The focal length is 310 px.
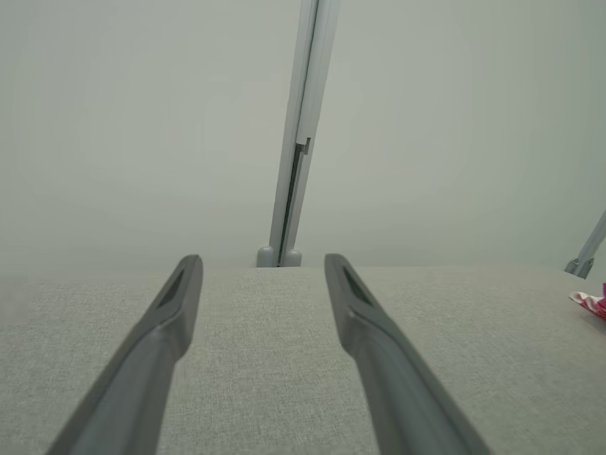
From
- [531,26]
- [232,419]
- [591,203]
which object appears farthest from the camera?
[591,203]

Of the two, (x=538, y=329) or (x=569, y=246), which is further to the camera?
(x=569, y=246)

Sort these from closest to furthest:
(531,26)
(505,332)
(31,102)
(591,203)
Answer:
(505,332)
(31,102)
(531,26)
(591,203)

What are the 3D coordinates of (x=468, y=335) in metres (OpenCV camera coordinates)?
(0.175, 0.116, 0.341)

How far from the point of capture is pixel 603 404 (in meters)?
0.281

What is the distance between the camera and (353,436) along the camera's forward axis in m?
0.212

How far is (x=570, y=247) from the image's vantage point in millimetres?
1056

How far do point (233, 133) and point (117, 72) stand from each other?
0.752 feet

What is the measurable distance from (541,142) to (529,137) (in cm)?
4.7

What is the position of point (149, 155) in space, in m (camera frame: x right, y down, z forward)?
(-0.306, -0.146, 0.591)

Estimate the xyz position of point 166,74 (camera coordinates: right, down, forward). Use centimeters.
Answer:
(-24.9, -27.9, 54.5)

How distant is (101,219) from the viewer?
2.006 ft

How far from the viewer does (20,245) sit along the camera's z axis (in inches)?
22.85

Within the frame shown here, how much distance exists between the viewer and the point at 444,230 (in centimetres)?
87.5

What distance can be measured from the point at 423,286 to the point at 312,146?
0.375 meters

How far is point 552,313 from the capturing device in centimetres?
42.6

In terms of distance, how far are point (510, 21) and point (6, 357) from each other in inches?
38.46

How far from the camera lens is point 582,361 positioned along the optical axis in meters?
0.334

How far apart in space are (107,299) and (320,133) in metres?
0.515

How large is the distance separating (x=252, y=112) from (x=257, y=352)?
1.616ft

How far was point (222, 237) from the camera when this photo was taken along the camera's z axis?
0.712 metres

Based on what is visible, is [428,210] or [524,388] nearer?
[524,388]

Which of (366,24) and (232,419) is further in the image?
(366,24)
